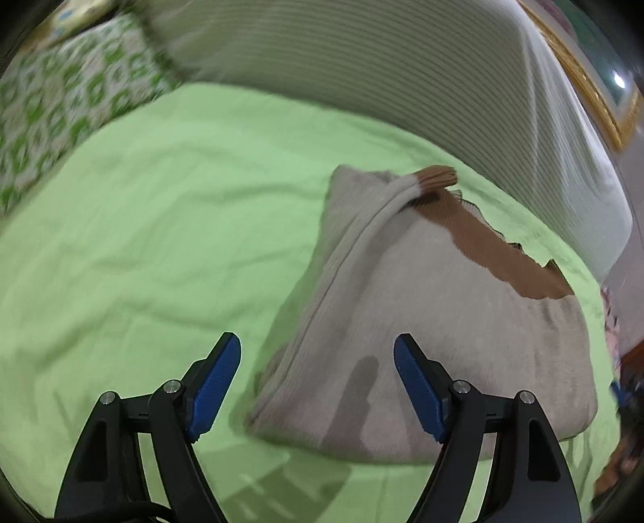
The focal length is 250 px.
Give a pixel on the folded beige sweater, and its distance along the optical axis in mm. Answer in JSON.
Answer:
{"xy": [434, 321], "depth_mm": 169}

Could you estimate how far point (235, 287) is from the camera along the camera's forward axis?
172 mm

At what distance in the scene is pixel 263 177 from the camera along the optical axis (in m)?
0.23

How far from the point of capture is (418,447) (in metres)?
0.12

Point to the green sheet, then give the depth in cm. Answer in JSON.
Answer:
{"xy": [153, 225], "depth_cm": 17.5}

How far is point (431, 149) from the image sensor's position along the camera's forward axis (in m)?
0.32

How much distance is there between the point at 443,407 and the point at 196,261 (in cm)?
18.0

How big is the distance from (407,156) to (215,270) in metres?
0.29

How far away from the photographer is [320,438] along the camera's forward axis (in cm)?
12.1

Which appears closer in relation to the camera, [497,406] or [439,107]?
[497,406]

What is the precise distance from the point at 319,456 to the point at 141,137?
367 millimetres

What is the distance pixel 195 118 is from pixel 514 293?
1.467 feet

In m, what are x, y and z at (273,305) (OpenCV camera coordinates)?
(-0.033, 0.026, 0.173)

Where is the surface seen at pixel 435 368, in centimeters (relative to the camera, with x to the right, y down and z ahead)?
(4.5, 3.9, 8.3)

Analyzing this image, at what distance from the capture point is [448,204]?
0.25m

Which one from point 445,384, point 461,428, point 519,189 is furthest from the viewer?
point 519,189

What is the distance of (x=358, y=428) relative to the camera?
127 mm

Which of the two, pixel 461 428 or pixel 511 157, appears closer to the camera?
pixel 461 428

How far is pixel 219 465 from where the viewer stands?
10.2cm
